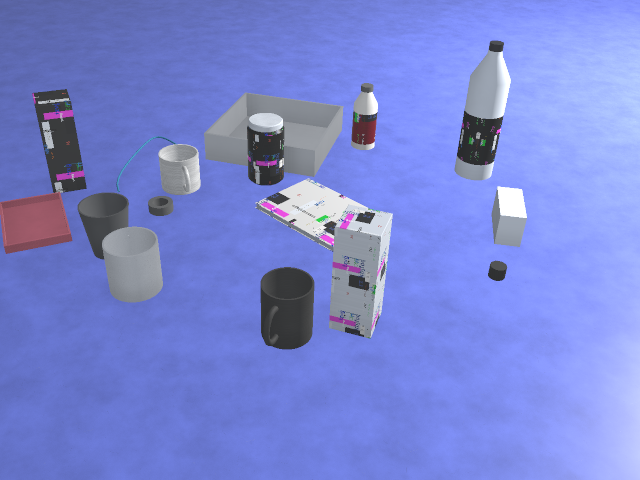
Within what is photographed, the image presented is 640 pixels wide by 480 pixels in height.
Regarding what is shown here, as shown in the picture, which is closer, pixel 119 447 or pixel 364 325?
pixel 119 447

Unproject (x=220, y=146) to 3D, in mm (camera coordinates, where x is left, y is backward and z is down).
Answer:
(234, -1564, -220)

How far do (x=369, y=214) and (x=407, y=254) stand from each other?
291 millimetres

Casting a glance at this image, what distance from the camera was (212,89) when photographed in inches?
77.42

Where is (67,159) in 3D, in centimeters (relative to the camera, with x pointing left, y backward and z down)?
(53.4, -140.5, -17.0)

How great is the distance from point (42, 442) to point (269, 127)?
2.558 feet

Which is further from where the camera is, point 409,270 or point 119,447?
point 409,270

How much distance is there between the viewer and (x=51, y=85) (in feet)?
6.38

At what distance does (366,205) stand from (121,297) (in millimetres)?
563

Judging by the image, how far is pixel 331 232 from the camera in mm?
1327

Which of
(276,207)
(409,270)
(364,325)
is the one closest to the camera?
(364,325)

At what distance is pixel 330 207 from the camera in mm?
1407

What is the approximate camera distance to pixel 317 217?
1372mm

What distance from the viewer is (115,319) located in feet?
3.63

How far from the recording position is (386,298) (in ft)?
3.87

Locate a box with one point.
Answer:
[60, 140]

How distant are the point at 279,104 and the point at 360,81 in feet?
1.33

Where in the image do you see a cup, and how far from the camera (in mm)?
(106,223), 1187 mm

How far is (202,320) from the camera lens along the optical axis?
43.76 inches
